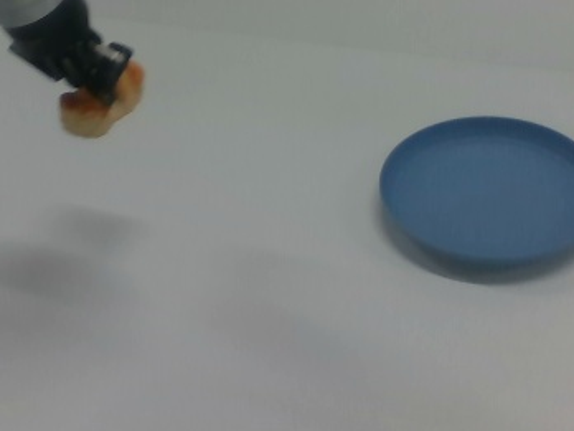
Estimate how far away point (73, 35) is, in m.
0.872
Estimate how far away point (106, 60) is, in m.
0.909
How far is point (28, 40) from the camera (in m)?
0.861
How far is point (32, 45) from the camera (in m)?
0.867
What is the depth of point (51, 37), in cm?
85.9
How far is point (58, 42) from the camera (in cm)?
86.7
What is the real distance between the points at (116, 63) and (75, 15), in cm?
6.2
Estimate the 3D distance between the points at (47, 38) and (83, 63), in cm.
6.8
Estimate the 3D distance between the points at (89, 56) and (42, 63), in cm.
7.9
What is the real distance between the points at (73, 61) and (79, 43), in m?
0.025
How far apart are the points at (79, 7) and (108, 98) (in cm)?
13.4
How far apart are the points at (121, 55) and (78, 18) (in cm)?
5.7
